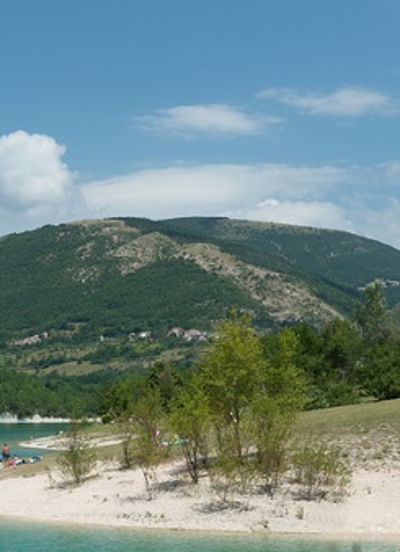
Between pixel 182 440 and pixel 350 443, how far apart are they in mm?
10365

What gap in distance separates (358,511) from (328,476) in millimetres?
3882

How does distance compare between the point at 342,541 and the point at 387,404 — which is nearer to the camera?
the point at 342,541

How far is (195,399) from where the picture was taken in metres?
53.9

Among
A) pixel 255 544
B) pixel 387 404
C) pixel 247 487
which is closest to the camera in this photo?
pixel 255 544

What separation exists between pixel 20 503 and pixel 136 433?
324 inches

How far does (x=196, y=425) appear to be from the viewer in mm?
52770

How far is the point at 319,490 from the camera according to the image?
49.4m

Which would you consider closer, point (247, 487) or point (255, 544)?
point (255, 544)

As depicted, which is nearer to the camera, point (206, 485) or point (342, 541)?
point (342, 541)

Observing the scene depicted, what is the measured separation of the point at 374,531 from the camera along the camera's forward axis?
4357cm

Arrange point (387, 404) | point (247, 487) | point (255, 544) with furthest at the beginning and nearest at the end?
1. point (387, 404)
2. point (247, 487)
3. point (255, 544)

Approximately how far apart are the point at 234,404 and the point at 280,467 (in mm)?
4834

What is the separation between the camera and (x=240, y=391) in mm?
53459

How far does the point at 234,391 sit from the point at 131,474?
9357mm

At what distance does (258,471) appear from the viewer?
5086cm

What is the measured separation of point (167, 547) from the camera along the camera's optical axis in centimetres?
4037

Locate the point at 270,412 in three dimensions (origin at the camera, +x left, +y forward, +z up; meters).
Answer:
(-3.91, 51.49, -7.69)

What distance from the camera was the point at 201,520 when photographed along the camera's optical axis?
46.6 m

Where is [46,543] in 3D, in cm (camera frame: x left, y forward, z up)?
(713, 4221, -1246)

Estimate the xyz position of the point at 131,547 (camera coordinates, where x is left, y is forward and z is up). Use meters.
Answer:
(3.05, 40.50, -12.17)

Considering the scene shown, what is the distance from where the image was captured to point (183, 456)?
191 feet

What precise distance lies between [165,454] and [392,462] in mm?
13410
